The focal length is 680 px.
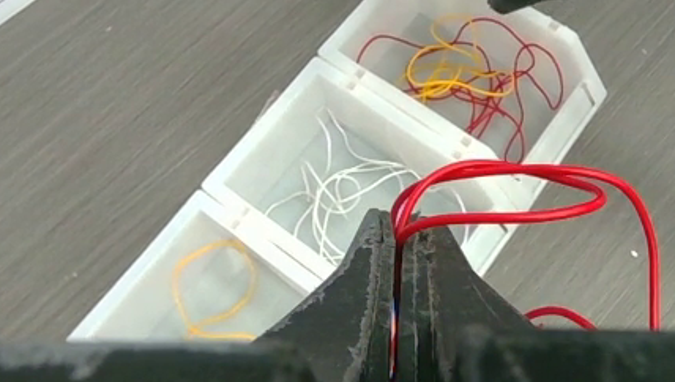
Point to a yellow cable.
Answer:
(210, 281)

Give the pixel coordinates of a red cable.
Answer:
(541, 179)

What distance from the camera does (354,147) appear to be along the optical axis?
1.763 ft

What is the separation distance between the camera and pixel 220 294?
20.21 inches

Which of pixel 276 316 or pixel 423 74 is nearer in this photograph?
pixel 276 316

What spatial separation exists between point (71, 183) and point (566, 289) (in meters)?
0.387

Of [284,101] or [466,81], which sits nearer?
[284,101]

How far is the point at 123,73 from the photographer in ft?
1.919

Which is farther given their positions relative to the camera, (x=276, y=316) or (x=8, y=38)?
(x=8, y=38)

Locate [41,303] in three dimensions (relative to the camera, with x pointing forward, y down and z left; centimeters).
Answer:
(53.1, 8.1, 21.2)

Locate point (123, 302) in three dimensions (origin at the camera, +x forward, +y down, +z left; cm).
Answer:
(45.2, 6.9, 13.2)

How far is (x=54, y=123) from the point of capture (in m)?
0.577

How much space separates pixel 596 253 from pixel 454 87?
170 millimetres

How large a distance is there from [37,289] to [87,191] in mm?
79

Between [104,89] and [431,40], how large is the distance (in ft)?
0.895

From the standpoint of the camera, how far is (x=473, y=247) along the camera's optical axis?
0.463 m

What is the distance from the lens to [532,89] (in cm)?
53.3

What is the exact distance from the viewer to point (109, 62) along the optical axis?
59.0 centimetres

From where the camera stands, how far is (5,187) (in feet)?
1.852

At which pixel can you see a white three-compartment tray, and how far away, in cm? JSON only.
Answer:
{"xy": [226, 210], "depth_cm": 45.3}
